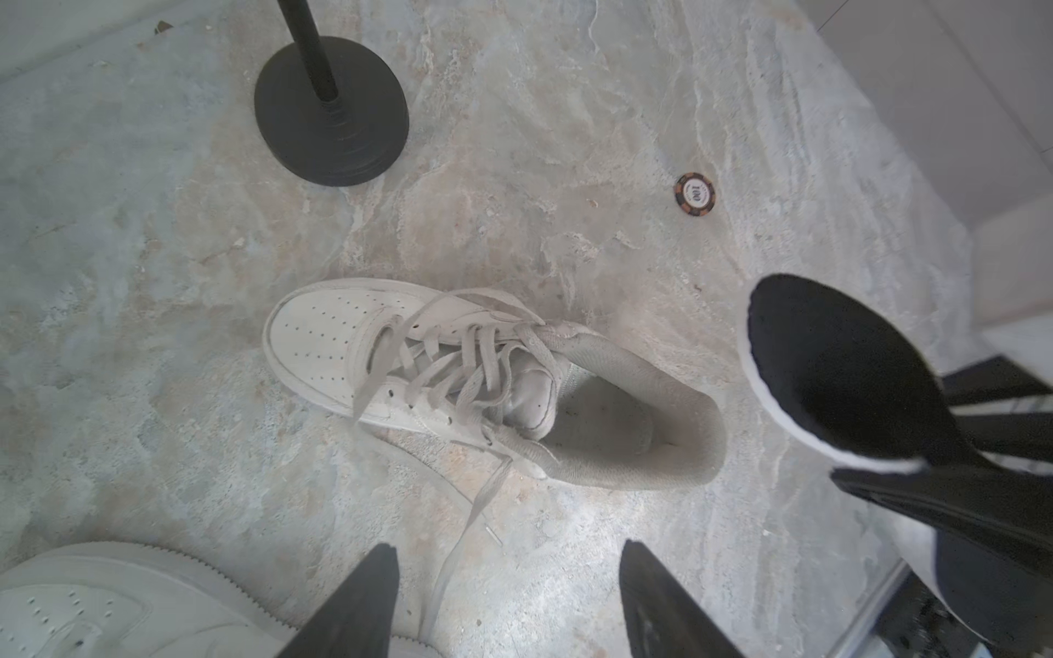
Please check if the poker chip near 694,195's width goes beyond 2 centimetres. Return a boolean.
True
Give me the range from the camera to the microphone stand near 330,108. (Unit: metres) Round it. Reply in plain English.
The estimated depth of the microphone stand near 330,108 from the camera is 0.28 metres.
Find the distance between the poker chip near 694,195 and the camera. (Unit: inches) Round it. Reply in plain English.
In camera coordinates, the poker chip near 694,195 has a depth of 13 inches.
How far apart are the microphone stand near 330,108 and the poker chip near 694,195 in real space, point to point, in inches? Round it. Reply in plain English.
distance from the microphone stand near 330,108 to the poker chip near 694,195 is roughly 12 inches
